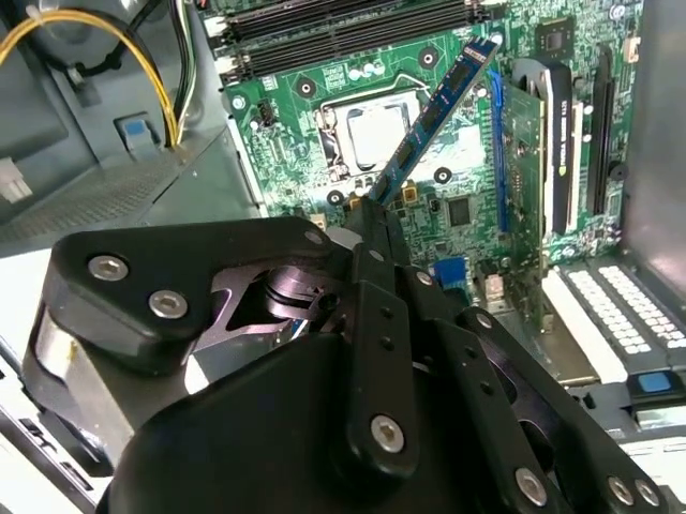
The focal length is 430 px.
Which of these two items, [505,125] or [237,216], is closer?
[505,125]

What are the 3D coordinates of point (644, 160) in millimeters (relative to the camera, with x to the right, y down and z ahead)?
(188, -59, 261)

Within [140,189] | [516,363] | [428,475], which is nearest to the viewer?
[428,475]

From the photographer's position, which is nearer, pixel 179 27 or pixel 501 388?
pixel 501 388

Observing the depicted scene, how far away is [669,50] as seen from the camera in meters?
0.221

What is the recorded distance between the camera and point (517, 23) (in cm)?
23.7

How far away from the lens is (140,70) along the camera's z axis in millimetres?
264

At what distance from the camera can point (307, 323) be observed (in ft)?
0.383

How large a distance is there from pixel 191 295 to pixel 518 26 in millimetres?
247

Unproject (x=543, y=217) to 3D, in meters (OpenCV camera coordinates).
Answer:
(0.108, -0.020, 0.225)

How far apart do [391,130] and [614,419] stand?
0.649 ft

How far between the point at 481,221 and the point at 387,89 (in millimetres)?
115

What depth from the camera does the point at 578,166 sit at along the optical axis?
266 mm

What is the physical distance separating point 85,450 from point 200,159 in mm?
161

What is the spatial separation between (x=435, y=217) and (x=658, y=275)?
0.490ft

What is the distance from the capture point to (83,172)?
28.1 cm

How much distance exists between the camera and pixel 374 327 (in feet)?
0.282

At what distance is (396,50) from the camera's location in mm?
246

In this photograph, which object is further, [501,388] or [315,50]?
[315,50]

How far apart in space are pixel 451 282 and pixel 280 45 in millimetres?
198

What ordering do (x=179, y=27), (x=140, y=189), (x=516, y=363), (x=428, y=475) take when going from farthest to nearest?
(x=179, y=27)
(x=140, y=189)
(x=516, y=363)
(x=428, y=475)

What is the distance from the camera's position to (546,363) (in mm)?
245

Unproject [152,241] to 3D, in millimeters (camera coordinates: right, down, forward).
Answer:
(-38, -3, 84)
